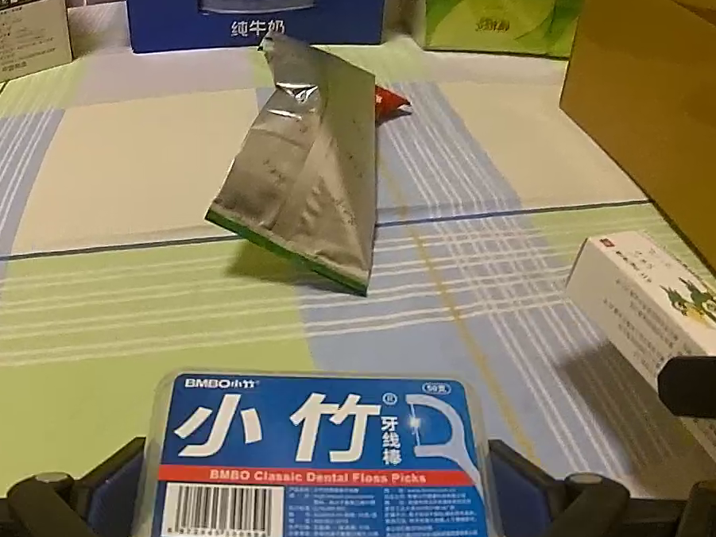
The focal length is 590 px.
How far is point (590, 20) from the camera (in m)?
0.377
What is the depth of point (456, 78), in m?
0.469
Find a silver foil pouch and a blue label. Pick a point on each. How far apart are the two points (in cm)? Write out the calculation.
Silver foil pouch: at (299, 190), depth ~ 27.9 cm
Blue label: at (273, 465), depth ~ 12.9 cm
Gap across the image ~ 9.1 cm
Depth gap = 27.9 - 12.9 = 15.0 cm
Distance = sqrt(gap across the image**2 + depth gap**2) = sqrt(9.1**2 + 15.0**2) = 17.5 cm
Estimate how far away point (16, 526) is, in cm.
8.3
